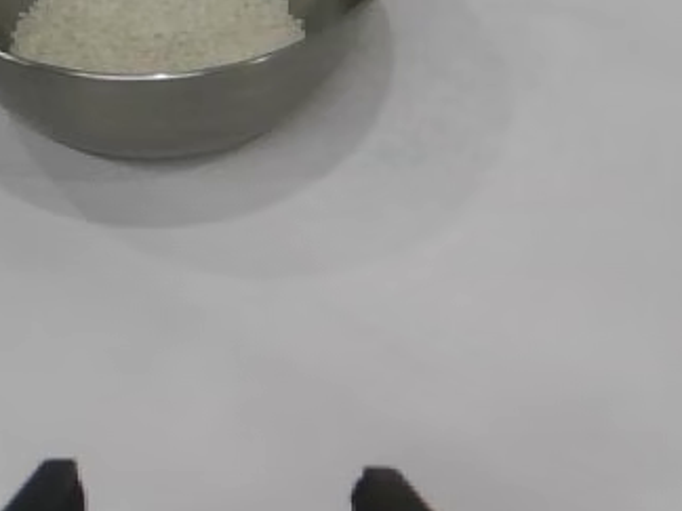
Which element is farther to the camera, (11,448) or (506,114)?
(506,114)

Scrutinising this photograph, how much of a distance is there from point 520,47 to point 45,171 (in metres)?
0.186

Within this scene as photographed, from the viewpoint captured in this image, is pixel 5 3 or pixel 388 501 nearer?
pixel 388 501

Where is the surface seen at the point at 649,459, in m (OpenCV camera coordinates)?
(0.088, 0.059, 0.323)

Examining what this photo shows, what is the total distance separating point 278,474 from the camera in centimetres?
30.7

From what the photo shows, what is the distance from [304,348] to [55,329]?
77mm

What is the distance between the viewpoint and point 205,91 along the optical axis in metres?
0.312

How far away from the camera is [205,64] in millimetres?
387

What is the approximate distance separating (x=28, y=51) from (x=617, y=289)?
0.219 m

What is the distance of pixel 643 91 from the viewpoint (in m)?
0.414

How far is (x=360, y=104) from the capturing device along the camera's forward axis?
1.299ft

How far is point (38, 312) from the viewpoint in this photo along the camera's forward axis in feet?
1.080

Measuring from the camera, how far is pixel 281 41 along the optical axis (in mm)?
396

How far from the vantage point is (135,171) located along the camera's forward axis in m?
0.366

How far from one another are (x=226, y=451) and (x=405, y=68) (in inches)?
6.73

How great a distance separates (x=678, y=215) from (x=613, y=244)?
28mm

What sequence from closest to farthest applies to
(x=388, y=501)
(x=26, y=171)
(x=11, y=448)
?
1. (x=388, y=501)
2. (x=11, y=448)
3. (x=26, y=171)

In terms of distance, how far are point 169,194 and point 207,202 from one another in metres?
0.013

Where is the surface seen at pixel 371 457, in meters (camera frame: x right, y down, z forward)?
(0.009, 0.058, 0.313)

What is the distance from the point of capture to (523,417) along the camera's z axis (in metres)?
0.327

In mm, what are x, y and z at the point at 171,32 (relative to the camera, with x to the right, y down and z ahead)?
(-63, -83, 396)

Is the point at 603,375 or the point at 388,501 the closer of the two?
the point at 388,501

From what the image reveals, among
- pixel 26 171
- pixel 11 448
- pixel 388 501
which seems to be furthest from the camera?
pixel 26 171
